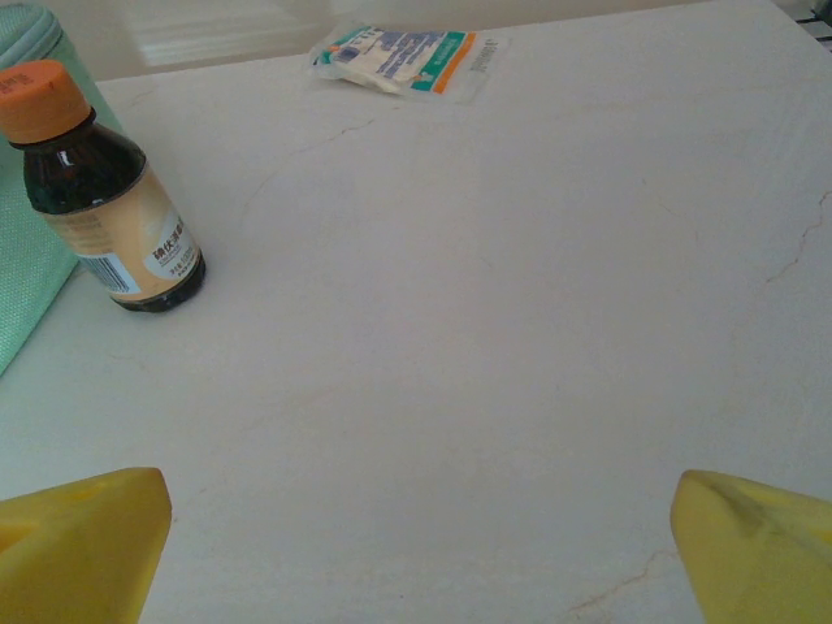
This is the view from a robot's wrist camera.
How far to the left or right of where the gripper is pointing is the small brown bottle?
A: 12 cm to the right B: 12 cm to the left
B
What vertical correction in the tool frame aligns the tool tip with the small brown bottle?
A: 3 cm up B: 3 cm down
A
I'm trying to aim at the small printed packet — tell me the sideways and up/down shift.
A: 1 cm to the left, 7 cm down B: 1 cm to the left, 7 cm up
B
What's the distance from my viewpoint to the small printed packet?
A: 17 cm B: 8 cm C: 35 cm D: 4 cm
C
